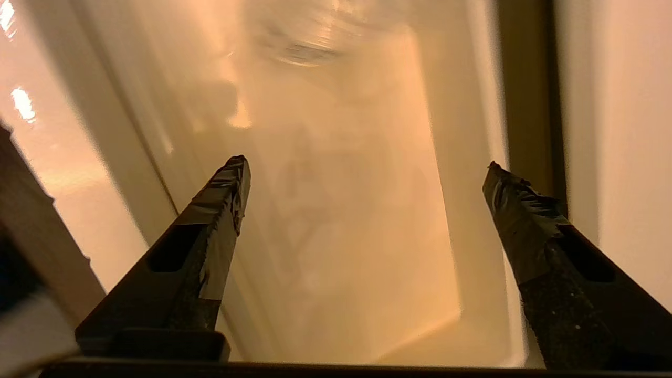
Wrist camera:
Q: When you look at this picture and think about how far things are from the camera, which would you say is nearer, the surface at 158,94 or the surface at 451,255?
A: the surface at 158,94
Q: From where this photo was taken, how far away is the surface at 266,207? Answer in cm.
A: approximately 24.7 centimetres
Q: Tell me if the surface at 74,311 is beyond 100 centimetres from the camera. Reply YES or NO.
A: NO
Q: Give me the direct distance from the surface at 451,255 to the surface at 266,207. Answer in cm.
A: approximately 17.9 centimetres
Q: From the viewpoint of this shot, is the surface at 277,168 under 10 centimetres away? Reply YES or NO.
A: NO
